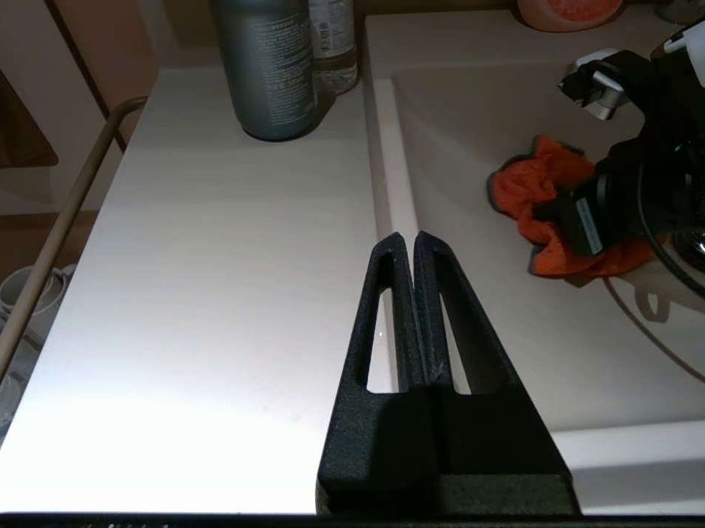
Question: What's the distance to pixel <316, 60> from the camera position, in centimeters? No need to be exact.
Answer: 45 cm

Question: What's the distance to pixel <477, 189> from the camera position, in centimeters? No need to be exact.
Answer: 43 cm

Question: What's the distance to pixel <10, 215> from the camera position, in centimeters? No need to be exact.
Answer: 71 cm

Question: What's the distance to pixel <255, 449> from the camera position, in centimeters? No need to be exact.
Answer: 25 cm

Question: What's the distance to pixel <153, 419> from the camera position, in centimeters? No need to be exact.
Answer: 26 cm

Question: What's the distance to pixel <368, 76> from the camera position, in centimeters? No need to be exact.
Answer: 44 cm

